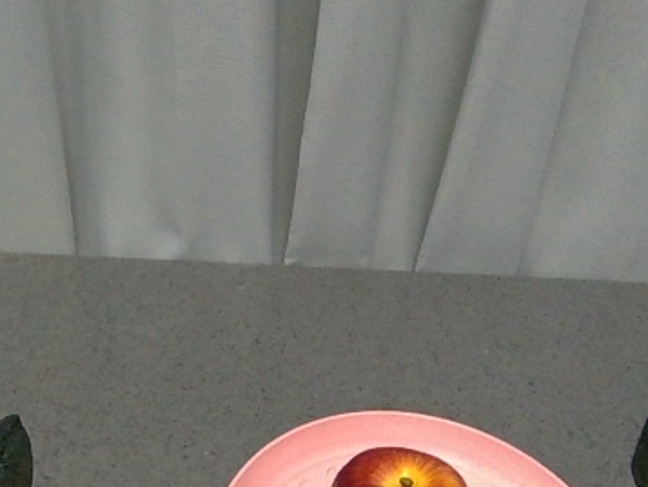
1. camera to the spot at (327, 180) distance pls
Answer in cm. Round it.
Around 66 cm.
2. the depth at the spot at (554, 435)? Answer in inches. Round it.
That's 21 in.
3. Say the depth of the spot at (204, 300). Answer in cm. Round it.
About 64 cm from the camera.
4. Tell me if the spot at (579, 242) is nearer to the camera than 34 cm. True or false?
False
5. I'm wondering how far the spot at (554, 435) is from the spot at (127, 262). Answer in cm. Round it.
Close to 41 cm.
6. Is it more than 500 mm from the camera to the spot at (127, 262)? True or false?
True
